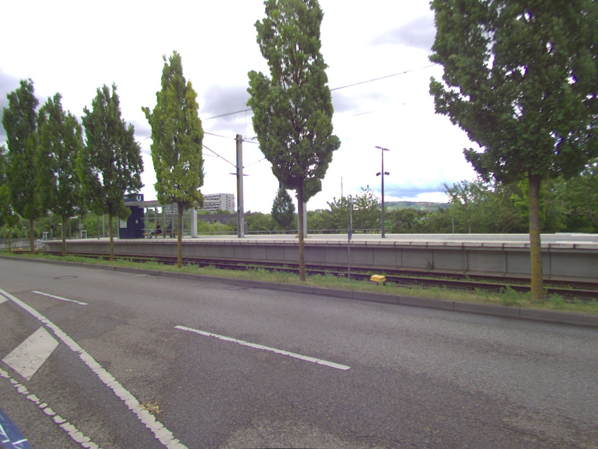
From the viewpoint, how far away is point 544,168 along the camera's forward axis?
22.3 ft

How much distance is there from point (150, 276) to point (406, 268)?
9.28 meters

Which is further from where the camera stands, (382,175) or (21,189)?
(21,189)

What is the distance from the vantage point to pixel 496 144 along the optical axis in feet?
23.1

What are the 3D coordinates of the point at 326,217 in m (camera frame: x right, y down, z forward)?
(2.62, -0.64, 36.73)

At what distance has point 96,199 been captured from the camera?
16.5m

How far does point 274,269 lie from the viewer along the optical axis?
14960 mm

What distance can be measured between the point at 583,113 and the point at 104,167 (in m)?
17.0

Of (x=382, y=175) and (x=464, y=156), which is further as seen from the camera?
(x=382, y=175)

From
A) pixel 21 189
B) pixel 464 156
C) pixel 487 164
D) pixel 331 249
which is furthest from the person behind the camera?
pixel 21 189

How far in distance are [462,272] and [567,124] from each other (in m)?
7.60

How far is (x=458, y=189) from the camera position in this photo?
2739 cm

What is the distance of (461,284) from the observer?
1075 cm

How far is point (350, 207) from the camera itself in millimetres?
30241

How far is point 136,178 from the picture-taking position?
704 inches

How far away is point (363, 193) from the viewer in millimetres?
32003

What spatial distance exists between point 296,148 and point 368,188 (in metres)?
22.3

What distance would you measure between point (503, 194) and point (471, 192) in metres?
21.4

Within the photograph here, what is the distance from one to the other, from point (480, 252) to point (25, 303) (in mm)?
13213

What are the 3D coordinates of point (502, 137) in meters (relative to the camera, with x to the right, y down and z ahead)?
(3.71, -1.54, 6.94)

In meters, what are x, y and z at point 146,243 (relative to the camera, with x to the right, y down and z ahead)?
(-10.28, 1.23, 24.81)

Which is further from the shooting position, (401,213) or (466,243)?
(401,213)

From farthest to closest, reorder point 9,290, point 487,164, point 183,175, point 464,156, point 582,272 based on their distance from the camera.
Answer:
1. point 183,175
2. point 582,272
3. point 9,290
4. point 464,156
5. point 487,164
